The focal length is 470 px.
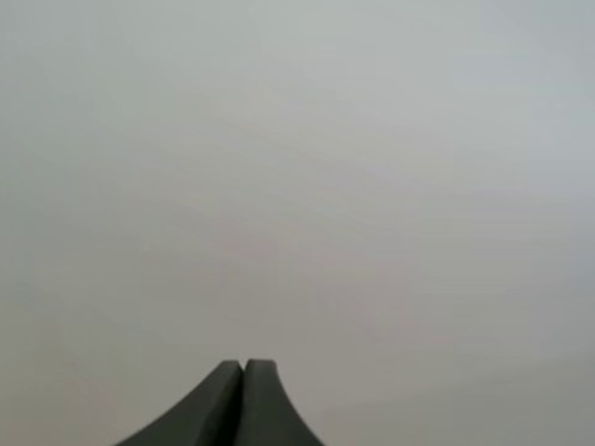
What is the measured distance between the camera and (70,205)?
45.2 centimetres

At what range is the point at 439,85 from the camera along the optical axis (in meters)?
0.400

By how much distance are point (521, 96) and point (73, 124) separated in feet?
1.301

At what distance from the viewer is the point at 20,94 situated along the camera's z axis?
44.8cm

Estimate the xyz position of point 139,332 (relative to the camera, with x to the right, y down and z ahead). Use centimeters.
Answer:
(-15.2, 10.6, 45.0)

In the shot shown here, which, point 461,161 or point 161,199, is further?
point 161,199

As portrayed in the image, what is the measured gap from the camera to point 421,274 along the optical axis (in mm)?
411

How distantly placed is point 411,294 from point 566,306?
0.429ft

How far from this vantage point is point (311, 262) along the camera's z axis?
1.393 ft

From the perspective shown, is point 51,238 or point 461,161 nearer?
point 461,161

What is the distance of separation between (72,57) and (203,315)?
265mm

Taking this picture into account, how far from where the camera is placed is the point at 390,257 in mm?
414

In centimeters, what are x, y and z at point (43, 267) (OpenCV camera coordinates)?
(-24.9, 4.4, 45.9)

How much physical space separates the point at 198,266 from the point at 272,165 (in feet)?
0.382

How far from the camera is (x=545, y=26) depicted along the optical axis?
387 mm

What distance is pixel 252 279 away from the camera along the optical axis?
43.3cm

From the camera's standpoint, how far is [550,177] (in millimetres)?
393

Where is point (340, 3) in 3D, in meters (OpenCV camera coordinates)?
(0.036, -0.185, 0.406)

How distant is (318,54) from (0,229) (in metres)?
0.348

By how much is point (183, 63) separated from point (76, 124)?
0.117 meters

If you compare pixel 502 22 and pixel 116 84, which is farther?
pixel 116 84
